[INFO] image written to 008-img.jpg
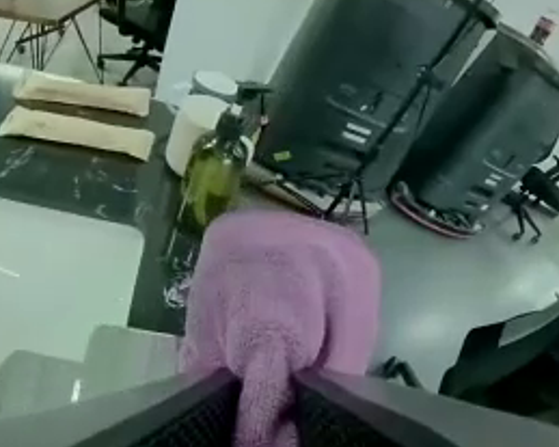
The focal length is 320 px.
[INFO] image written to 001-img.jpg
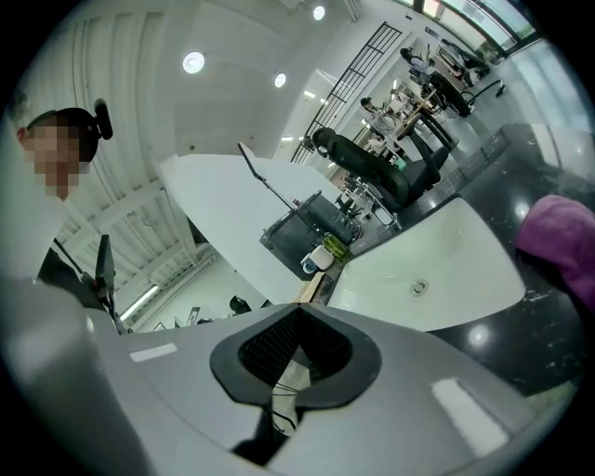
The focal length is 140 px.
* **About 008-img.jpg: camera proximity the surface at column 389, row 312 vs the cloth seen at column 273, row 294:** The cloth seen at column 273, row 294
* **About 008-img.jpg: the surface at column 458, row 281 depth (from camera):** 1.61 meters
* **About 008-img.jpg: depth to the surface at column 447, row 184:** 1.58 meters
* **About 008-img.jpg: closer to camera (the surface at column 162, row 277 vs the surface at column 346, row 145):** The surface at column 162, row 277
